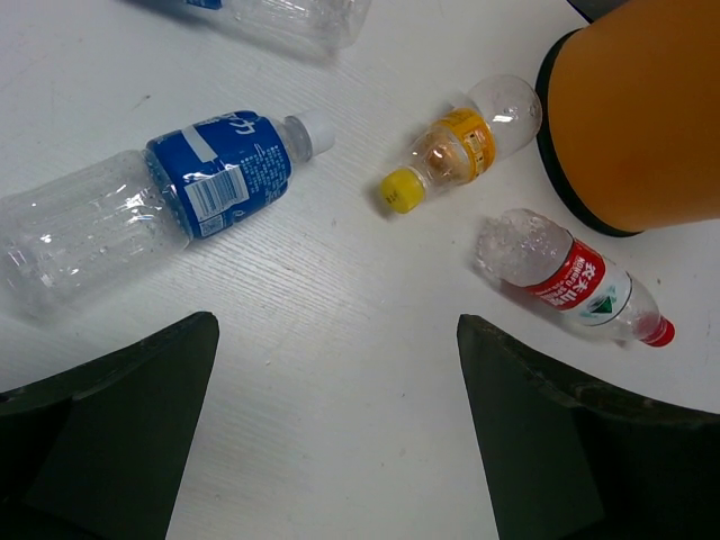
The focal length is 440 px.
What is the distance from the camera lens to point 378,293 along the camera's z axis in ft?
1.163

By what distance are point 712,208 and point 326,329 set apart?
0.344 m

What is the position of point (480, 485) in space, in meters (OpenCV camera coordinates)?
(0.113, 0.185, 0.383)

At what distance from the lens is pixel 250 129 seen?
0.846 feet

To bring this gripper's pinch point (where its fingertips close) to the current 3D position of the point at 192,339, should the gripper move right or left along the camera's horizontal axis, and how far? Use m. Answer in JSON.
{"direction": "left", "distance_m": 0.041}

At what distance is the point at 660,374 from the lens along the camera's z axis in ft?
1.629

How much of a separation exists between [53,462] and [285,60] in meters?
0.327

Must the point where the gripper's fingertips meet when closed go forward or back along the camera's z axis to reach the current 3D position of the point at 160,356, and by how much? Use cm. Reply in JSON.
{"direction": "back", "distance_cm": 4.2}

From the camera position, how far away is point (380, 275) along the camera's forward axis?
356mm

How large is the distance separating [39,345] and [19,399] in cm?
22.3

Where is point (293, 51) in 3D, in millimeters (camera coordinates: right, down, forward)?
(-45, -172, 338)

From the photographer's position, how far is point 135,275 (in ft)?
0.928

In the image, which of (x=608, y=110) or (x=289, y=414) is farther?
(x=608, y=110)

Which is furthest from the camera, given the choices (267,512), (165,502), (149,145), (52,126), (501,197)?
(501,197)

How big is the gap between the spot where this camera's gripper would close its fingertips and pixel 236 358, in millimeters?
178

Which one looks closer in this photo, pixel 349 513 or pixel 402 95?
pixel 349 513

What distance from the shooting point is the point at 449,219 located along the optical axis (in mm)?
388

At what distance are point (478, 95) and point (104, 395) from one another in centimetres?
35.7

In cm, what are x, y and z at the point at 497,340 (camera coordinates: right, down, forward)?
(3.8, 1.7, 11.5)

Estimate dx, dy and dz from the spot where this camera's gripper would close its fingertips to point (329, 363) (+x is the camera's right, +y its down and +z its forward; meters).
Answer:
(-0.012, 0.051, 0.184)

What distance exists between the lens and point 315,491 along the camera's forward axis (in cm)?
32.2

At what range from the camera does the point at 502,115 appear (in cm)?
34.7

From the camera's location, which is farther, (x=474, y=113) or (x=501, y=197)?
(x=501, y=197)

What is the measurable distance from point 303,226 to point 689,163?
0.308m

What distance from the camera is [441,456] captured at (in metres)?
0.369

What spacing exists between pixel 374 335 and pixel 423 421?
0.085 meters

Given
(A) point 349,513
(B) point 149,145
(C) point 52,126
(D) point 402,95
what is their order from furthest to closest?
(D) point 402,95, (A) point 349,513, (C) point 52,126, (B) point 149,145
